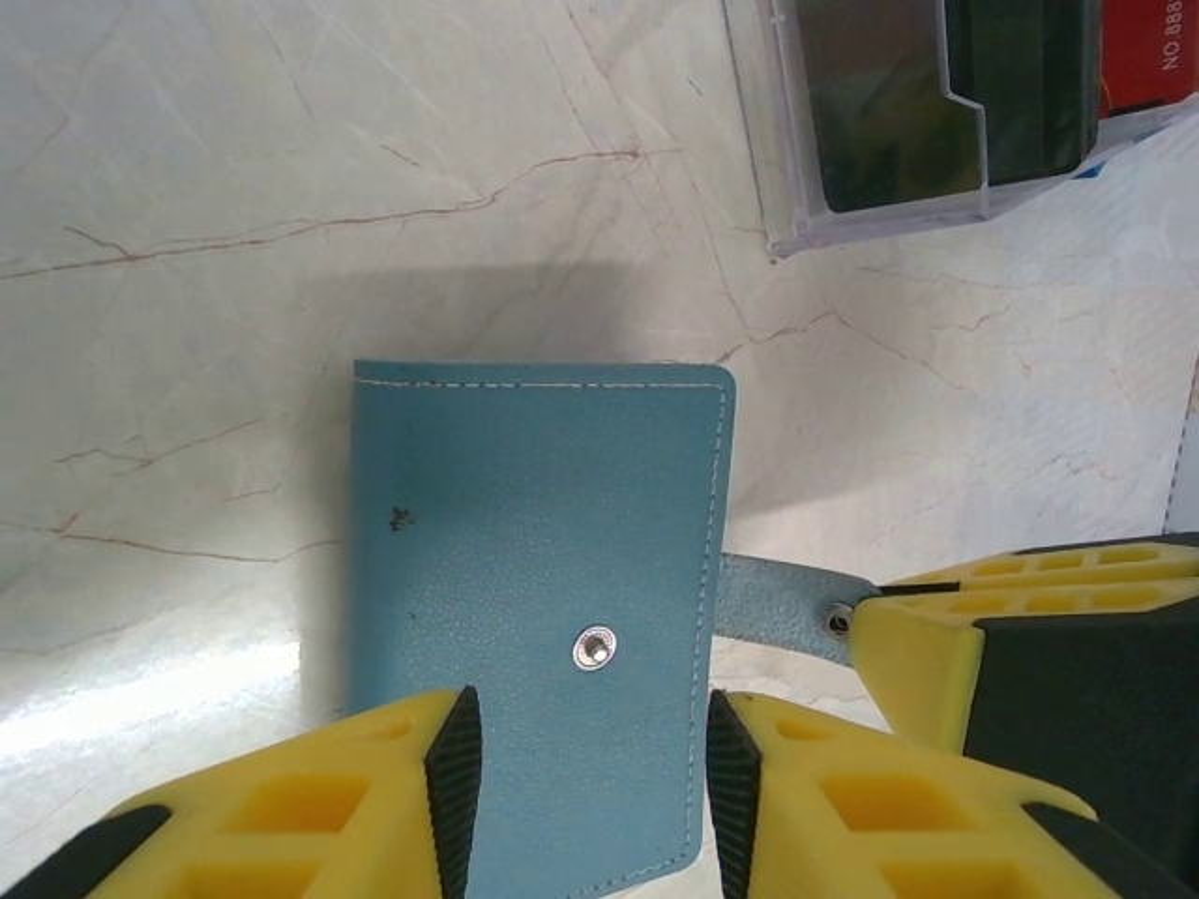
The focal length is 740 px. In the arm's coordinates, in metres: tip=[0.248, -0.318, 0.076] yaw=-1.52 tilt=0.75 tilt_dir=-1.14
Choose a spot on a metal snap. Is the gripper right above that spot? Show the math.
Metal snap: pixel (596, 648)
Spot straight below the gripper: (446, 636)
Error right in the picture ~ 0.028 m
Error up in the picture ~ -0.008 m
Picture right, in the arm's axes = (cos(yaw), sin(yaw)) = (cos(-1.52), sin(-1.52)) = (0.051, -0.999)
Picture up, in the arm's axes = (-sin(yaw), cos(yaw)) = (0.999, 0.051)
Move = error right * picture right + error up * picture up = 0.028 * (0.051, -0.999) + (-0.008) * (0.999, 0.051) = (-0.007, -0.028) m
Target = tip + move = (0.248, -0.318) + (-0.007, -0.028) = (0.241, -0.346) m
Distance to move = sqrt((-0.007)**2 + (-0.028)**2) = 0.029 m
Lined up (within 0.02 m)? 0.029 >= 0.02, so no
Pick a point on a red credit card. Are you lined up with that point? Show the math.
Red credit card: pixel (1147, 57)
Spot straight below the gripper: (446, 636)
Error right in the picture ~ 0.162 m
Error up in the picture ~ 0.108 m
Picture right, in the arm's axes = (cos(yaw), sin(yaw)) = (cos(-1.52), sin(-1.52)) = (0.051, -0.999)
Picture up, in the arm's axes = (-sin(yaw), cos(yaw)) = (0.999, 0.051)
Move = error right * picture right + error up * picture up = 0.162 * (0.051, -0.999) + 0.108 * (0.999, 0.051) = (0.116, -0.156) m
Target = tip + move = (0.248, -0.318) + (0.116, -0.156) = (0.364, -0.474) m
Distance to move = sqrt(0.116**2 + (-0.156)**2) = 0.194 m
Lined up (within 0.02 m)? 0.194 >= 0.02, so no
